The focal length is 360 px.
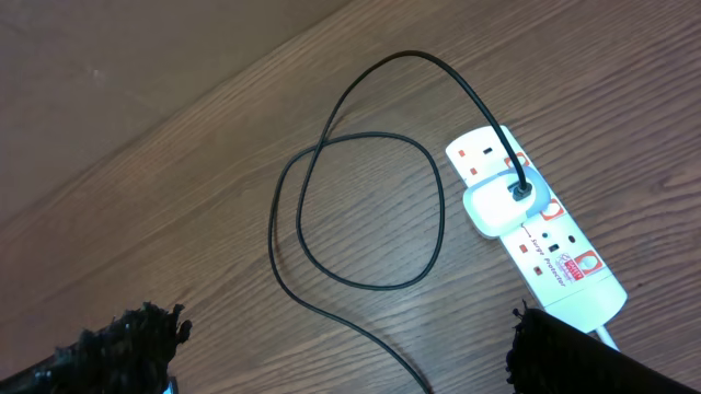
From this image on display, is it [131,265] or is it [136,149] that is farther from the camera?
[136,149]

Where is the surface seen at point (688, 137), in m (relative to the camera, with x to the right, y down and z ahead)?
(0.314, -0.053, 0.324)

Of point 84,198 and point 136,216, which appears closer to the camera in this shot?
point 136,216

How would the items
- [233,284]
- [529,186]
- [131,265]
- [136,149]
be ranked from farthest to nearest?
[136,149]
[131,265]
[233,284]
[529,186]

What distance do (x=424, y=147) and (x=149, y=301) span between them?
406 mm

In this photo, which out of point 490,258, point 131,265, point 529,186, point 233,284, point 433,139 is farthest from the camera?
point 131,265

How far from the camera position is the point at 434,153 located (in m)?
0.395

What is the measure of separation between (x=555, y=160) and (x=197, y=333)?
451 mm

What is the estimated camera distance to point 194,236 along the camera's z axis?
470 millimetres

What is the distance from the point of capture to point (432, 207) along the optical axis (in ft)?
1.254

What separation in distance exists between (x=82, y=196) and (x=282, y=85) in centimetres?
36.9

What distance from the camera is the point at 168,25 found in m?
0.413

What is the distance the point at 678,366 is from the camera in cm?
29.0

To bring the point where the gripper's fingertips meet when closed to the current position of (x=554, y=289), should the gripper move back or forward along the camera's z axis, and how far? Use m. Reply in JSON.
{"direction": "forward", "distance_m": 0.212}

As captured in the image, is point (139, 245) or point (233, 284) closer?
point (233, 284)

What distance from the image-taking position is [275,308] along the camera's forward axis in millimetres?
412

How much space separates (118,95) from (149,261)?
226 millimetres

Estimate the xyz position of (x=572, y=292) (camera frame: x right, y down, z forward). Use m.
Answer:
(0.193, 0.084, 0.302)

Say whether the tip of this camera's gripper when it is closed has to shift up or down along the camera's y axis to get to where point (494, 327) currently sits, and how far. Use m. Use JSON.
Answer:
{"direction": "down", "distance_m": 0.092}

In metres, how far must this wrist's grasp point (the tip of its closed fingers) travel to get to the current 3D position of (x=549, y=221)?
0.292

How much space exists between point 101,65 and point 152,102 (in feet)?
0.275

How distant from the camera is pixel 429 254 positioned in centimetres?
37.2

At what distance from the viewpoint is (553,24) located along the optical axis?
387 millimetres

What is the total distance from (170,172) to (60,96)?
15.4 cm

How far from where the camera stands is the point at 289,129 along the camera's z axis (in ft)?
1.514

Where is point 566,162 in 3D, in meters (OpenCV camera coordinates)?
(0.218, -0.033, 0.351)

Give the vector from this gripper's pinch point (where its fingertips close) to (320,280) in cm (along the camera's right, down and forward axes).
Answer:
(-3.0, 6.2, 30.8)
